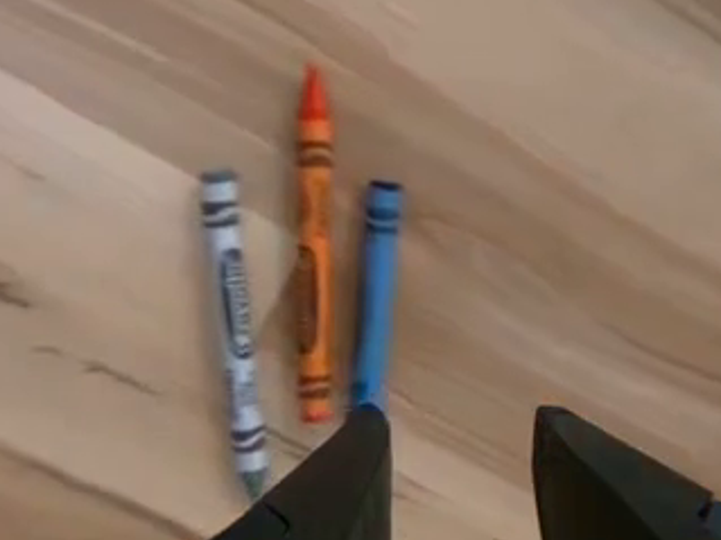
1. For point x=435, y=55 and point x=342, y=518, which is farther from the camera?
Point x=435, y=55.
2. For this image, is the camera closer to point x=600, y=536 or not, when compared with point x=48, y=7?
Yep.
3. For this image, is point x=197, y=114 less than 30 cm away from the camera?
Yep.
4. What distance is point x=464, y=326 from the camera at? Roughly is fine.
20 cm.
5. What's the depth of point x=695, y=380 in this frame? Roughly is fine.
20 cm.
